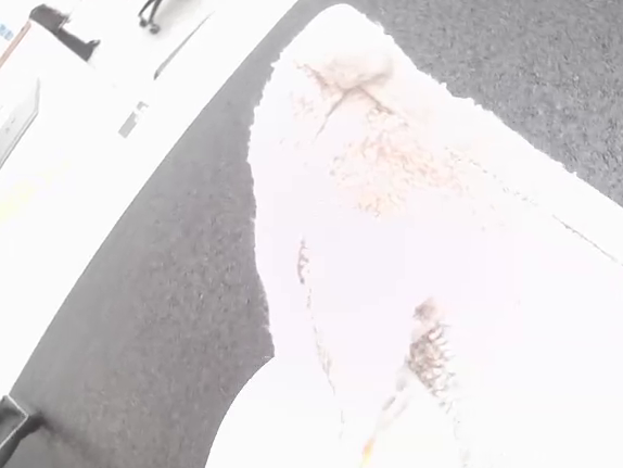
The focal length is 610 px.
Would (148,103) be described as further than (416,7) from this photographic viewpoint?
Yes

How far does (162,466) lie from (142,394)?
0.06 meters

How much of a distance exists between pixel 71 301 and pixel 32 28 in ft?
9.36

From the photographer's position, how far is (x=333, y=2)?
1.478 ft

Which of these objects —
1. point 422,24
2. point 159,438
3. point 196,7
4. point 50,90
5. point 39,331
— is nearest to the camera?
point 159,438

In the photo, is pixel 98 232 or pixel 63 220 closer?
pixel 98 232

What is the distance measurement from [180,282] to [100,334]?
0.315ft

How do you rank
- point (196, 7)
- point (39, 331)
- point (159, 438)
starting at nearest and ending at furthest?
point (159, 438) < point (39, 331) < point (196, 7)

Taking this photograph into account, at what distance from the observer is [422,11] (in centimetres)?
36.7

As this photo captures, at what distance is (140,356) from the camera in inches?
14.72

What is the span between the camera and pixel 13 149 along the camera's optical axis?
1.10 metres

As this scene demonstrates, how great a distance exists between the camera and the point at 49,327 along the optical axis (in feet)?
1.63

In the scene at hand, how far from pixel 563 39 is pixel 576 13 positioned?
22 millimetres

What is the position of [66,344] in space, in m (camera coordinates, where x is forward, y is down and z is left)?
(0.455, 0.091, 0.205)

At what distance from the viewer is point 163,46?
315.7cm

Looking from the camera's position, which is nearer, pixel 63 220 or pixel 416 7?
pixel 416 7

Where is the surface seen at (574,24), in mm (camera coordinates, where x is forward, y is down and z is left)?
(275, -115, -140)

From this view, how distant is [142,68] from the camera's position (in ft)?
10.38

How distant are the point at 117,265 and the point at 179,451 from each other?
196 mm

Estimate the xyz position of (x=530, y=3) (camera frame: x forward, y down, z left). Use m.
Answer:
(0.305, -0.136, -0.127)

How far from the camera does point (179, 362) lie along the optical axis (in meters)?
0.34

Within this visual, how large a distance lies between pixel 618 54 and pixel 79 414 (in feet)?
1.37

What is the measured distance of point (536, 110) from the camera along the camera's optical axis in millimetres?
265
